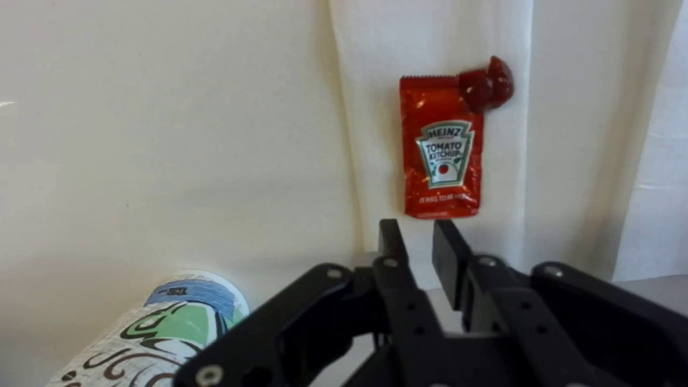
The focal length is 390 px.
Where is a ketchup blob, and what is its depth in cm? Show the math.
Position in the image: (492, 85)
Edge pixels: (478, 68), (498, 107)
Span in the image = √((498 - 478)² + (107 - 68)²) = 44 px
Real span ≈ 1.9 cm
Depth = focal length × real span / span in the image = 390 × 1.9 / 44 = 16.8 cm
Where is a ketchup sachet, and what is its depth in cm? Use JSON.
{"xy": [442, 148], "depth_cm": 18.6}
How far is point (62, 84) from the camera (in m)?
0.190
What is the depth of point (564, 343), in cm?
8.3
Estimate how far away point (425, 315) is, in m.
0.094
